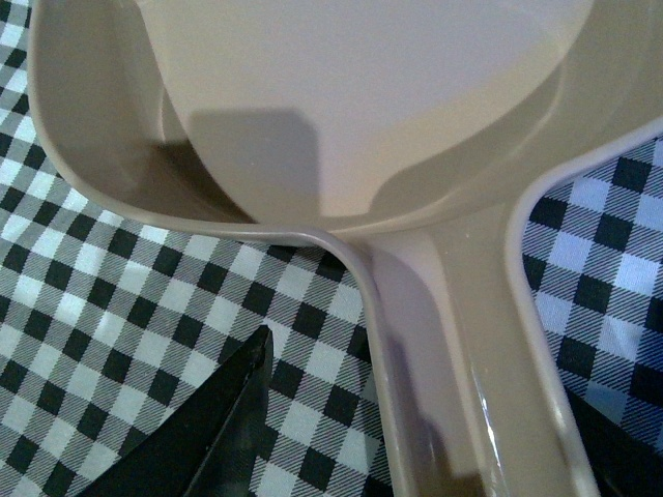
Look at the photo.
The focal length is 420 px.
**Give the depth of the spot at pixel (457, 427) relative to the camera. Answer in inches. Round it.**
3

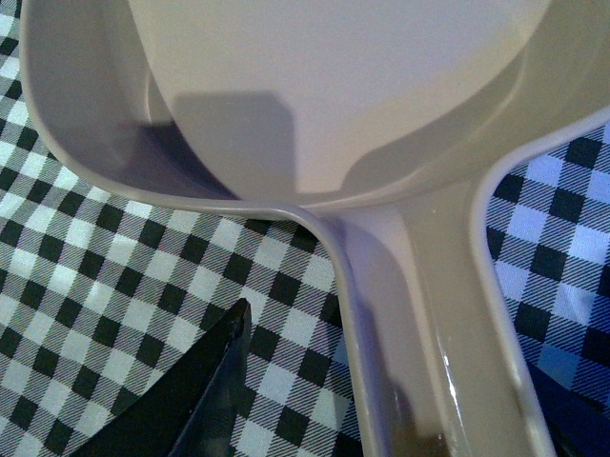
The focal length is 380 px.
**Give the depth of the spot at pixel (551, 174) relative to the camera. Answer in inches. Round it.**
5

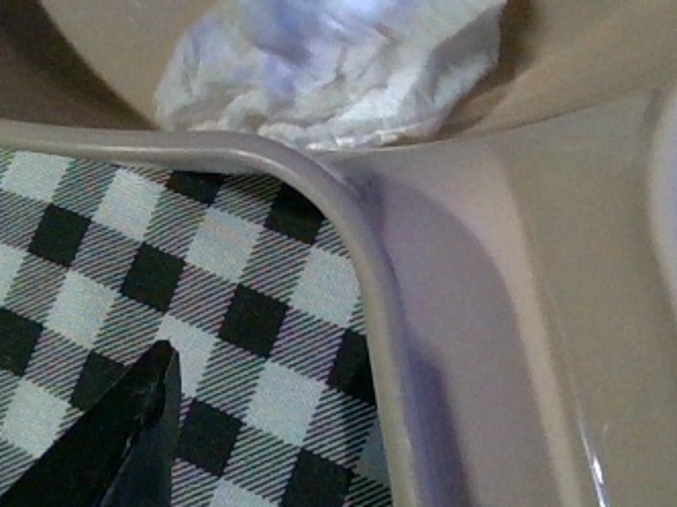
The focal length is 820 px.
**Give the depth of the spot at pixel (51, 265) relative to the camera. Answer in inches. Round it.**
6

